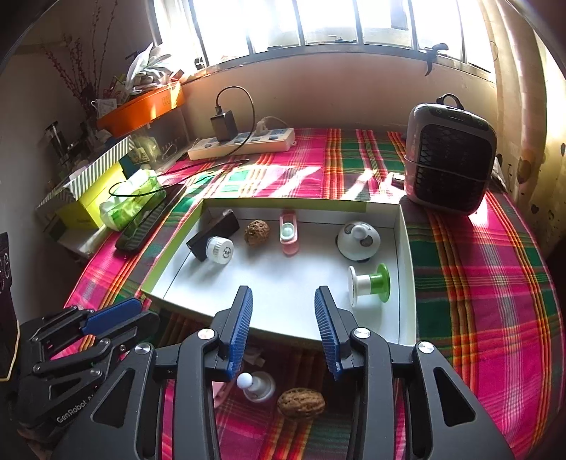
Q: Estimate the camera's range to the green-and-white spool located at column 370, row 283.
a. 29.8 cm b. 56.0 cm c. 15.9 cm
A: c.
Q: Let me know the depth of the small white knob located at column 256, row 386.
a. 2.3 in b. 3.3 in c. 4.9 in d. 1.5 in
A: c.
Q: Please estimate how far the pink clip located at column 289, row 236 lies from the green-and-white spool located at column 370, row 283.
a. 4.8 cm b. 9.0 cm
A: b.
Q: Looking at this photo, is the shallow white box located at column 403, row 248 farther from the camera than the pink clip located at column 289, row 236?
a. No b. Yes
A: a.
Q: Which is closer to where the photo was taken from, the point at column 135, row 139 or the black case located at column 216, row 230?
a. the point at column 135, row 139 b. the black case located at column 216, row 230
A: b.
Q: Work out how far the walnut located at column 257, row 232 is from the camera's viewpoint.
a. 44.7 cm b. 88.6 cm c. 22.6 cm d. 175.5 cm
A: c.
